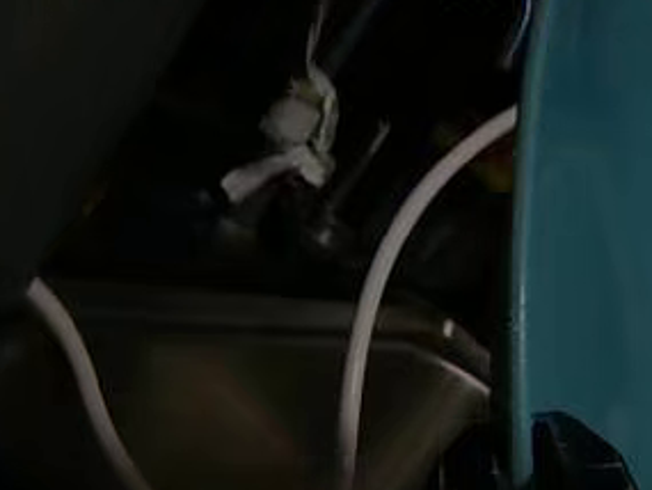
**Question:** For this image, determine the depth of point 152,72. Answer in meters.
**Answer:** 0.382 meters

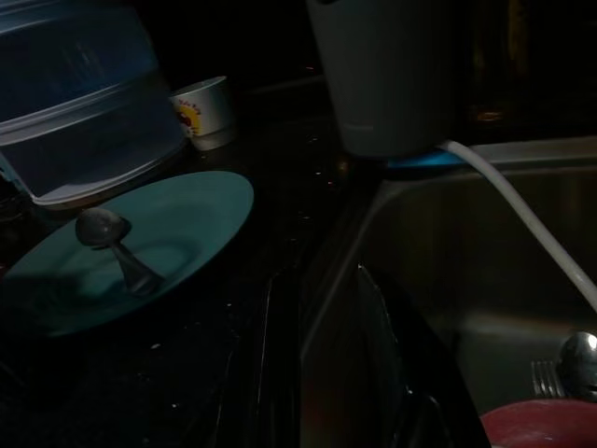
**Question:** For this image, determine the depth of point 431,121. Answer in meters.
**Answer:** 0.345 meters

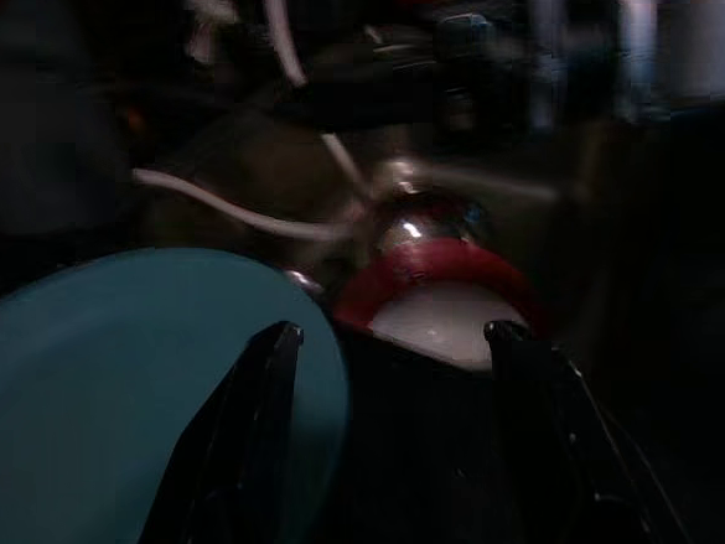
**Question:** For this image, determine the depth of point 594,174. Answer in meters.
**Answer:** 0.615 meters

